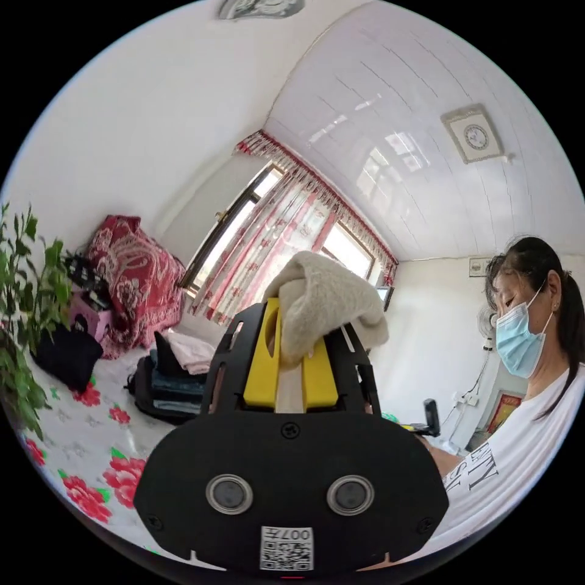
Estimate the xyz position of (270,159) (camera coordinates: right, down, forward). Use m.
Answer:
(-0.374, -2.164, 2.167)

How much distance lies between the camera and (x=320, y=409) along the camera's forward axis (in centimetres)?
6.3

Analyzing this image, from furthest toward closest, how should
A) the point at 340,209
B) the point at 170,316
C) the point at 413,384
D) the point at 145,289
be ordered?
the point at 340,209
the point at 413,384
the point at 170,316
the point at 145,289

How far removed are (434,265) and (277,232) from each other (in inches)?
116.83

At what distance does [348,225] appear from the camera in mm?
2795

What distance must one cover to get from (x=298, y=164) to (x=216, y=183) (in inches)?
54.36

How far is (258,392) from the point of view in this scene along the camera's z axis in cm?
6.3

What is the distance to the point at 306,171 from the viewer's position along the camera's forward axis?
2404 mm

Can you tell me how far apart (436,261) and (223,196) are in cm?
382.2

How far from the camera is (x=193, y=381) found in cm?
65.4

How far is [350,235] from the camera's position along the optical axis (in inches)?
117.88

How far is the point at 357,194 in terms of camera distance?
2.516 m

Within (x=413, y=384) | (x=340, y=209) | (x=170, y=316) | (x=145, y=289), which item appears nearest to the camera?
(x=145, y=289)

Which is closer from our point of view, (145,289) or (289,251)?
(145,289)

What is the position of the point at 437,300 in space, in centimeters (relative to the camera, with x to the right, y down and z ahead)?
(242.7, 4.3, 229.0)

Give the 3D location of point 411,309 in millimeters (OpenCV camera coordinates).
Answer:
(2094, 208, 2634)

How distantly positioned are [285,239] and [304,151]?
156.7 cm

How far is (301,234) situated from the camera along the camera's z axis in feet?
8.352

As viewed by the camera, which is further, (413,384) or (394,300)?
(394,300)

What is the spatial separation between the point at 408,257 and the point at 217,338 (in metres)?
3.833

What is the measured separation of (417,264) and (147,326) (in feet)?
13.866

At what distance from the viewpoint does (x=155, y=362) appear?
0.585 meters

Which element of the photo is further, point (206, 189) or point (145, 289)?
point (206, 189)
